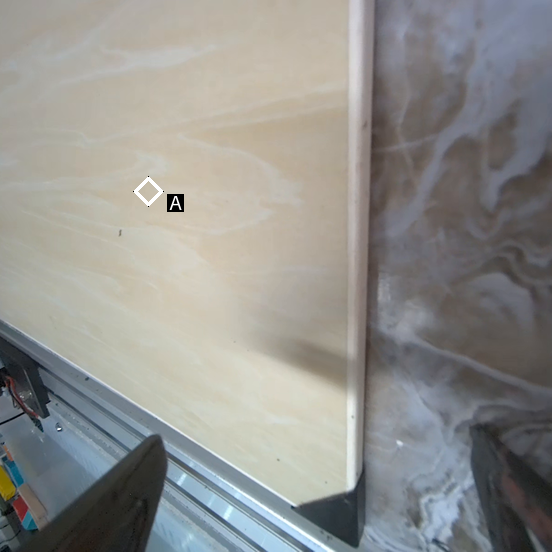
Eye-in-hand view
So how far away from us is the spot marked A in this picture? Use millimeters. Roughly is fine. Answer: Close to 129 mm.
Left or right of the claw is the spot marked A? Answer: left
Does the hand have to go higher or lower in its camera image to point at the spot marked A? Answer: Up, in the image.
